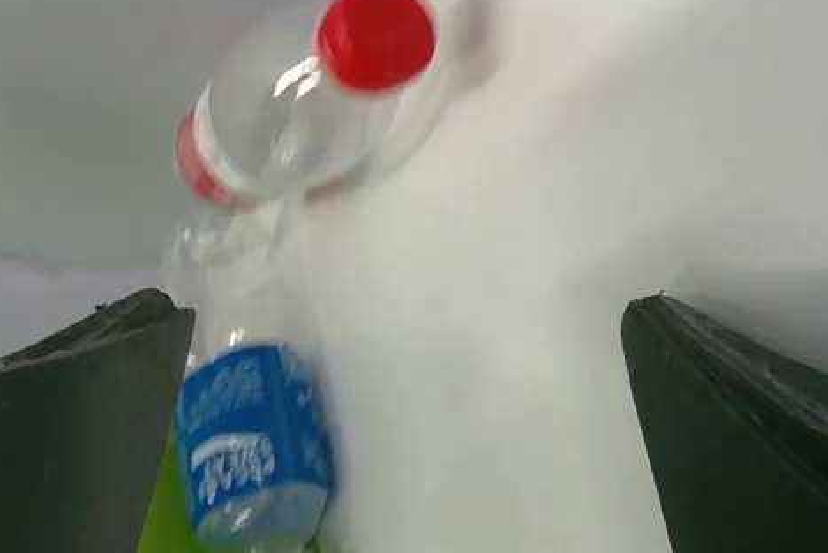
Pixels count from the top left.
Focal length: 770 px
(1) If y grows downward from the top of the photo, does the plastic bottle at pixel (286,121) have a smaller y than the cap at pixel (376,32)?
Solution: no
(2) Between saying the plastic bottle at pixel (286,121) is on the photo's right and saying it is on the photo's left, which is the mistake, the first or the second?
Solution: the first
